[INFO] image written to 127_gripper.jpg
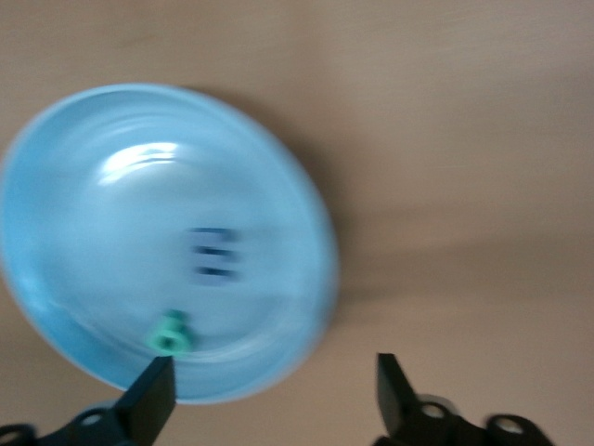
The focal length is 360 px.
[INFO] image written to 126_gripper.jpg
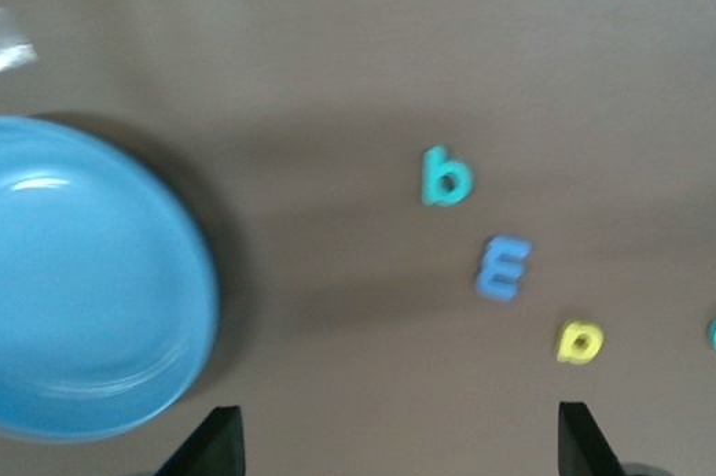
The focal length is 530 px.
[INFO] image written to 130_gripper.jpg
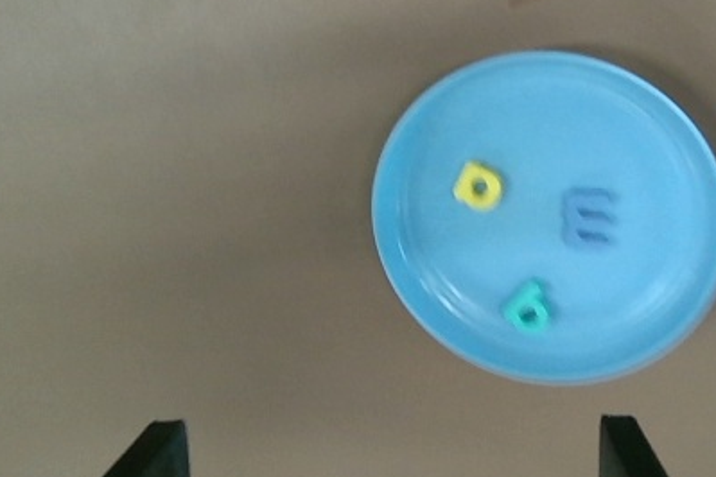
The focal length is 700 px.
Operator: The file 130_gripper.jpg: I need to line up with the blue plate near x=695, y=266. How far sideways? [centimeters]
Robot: 15.1 centimetres right.
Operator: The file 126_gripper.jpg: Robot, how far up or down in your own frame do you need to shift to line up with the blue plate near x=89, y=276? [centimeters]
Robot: 1.0 centimetres up.
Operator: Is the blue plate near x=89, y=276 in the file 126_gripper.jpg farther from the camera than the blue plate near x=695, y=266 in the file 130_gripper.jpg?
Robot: No.
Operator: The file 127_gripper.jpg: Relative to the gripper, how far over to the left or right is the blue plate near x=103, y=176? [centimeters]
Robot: 10.6 centimetres left.
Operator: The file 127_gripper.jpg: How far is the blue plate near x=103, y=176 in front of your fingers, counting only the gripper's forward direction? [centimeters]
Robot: 5.4 centimetres.
